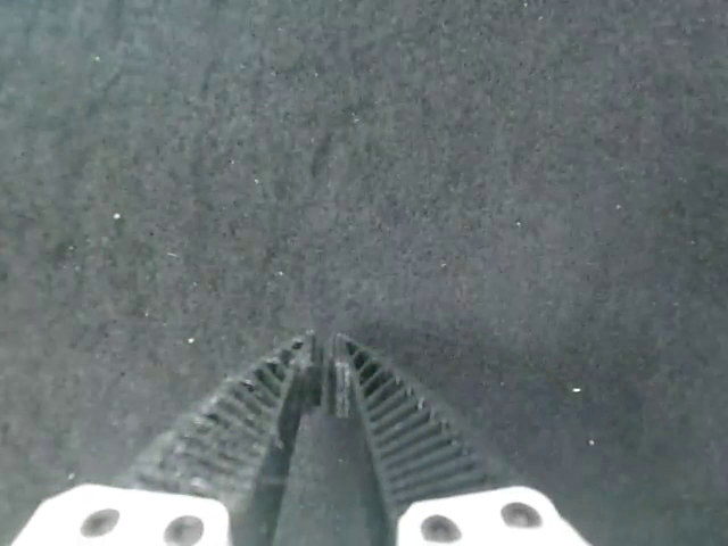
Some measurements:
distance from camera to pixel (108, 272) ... 13 centimeters
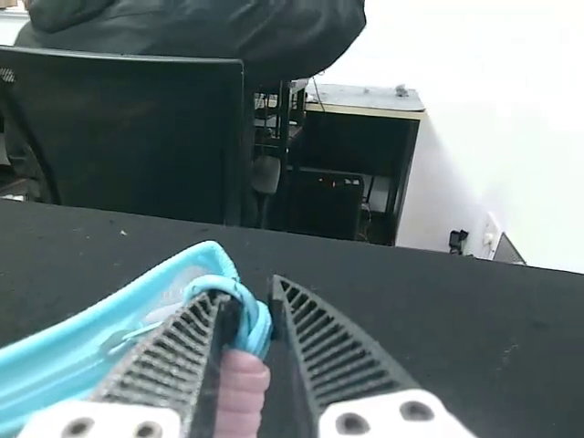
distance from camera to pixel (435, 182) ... 152 centimeters
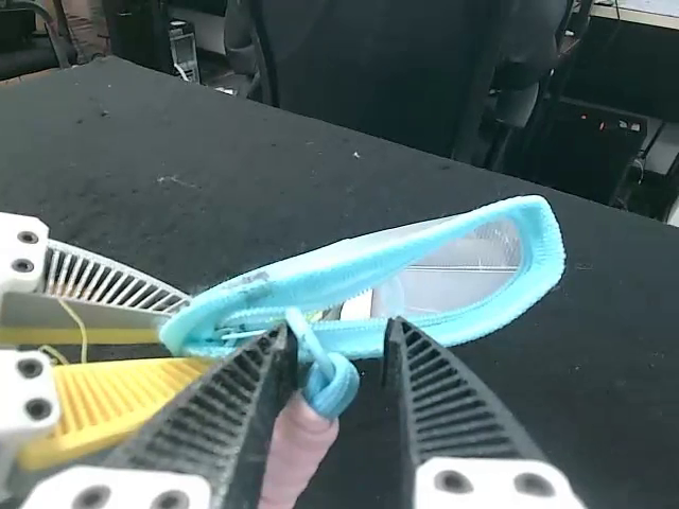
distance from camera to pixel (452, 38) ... 61 centimeters
